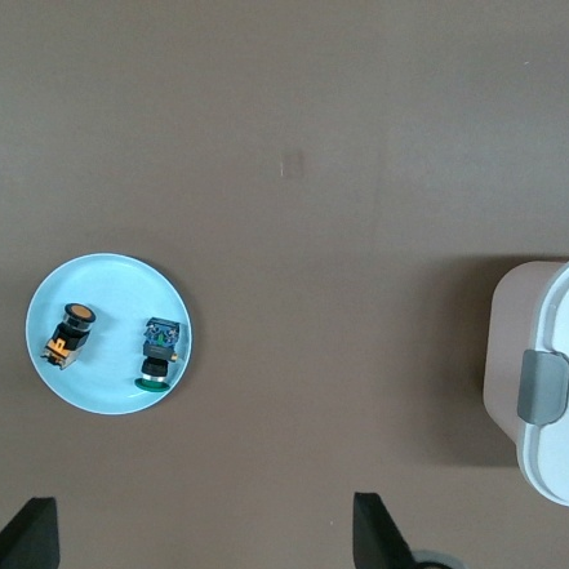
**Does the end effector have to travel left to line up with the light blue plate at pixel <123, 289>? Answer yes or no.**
yes

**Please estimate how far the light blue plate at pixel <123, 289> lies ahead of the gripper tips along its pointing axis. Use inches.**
15.8in

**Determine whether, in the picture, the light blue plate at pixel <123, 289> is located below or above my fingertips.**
above

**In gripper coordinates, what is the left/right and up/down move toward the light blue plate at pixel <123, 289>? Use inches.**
4.8in to the left, 2.2in up

